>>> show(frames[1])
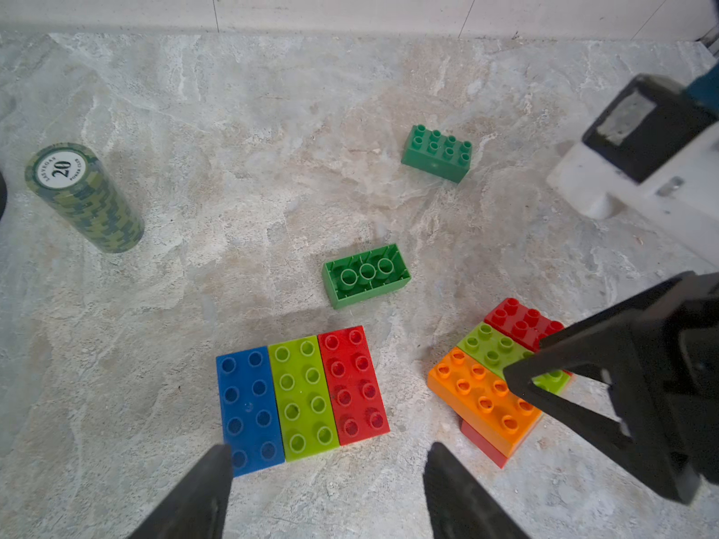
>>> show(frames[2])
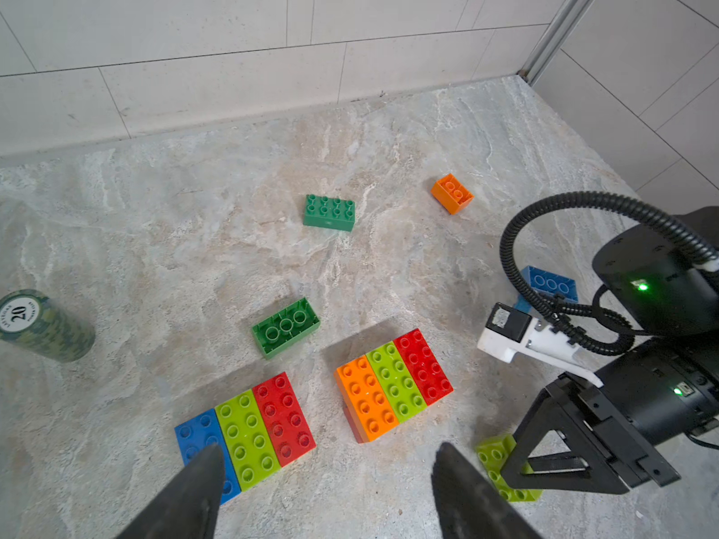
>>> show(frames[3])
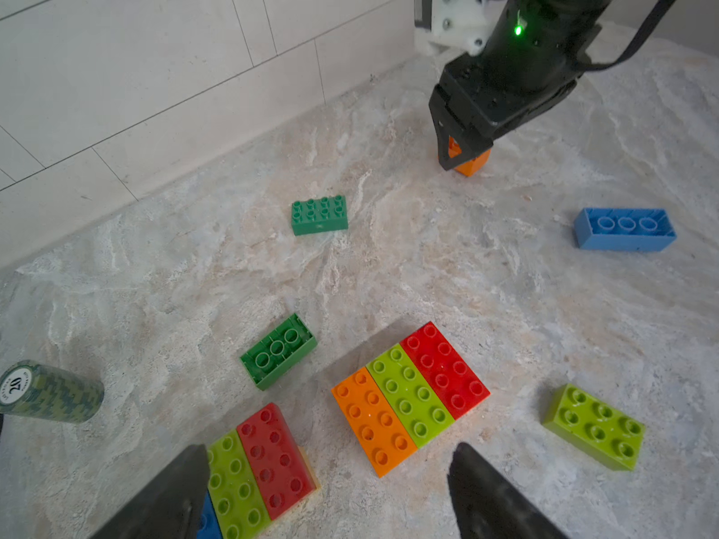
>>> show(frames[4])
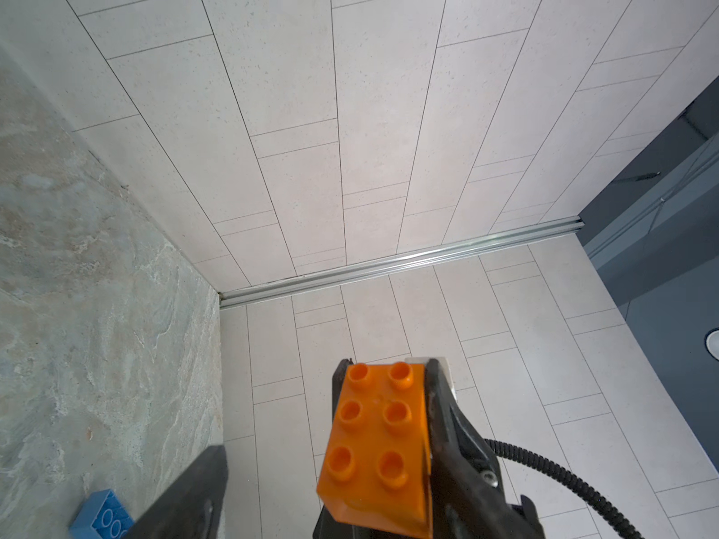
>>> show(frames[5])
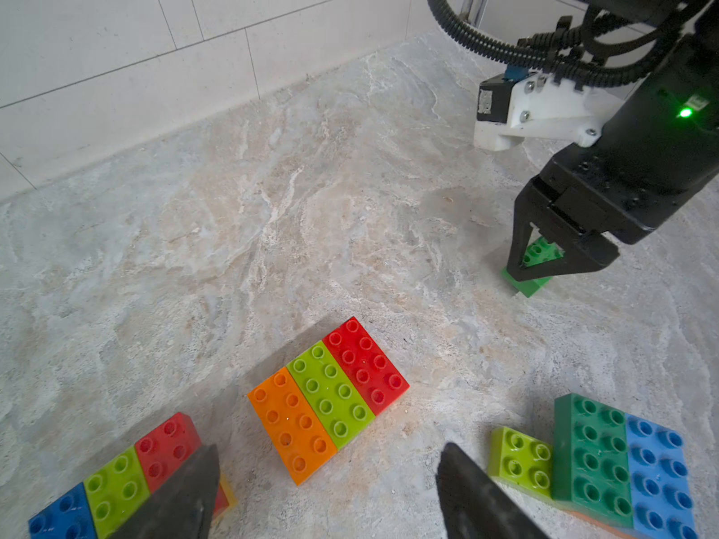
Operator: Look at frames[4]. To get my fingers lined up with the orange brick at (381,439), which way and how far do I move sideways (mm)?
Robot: 14 to the right
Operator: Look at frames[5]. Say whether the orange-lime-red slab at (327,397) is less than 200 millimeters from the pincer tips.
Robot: Yes.
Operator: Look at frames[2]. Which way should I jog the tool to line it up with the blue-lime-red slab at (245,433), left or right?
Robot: left
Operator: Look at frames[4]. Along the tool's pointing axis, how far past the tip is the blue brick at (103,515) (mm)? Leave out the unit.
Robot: 89
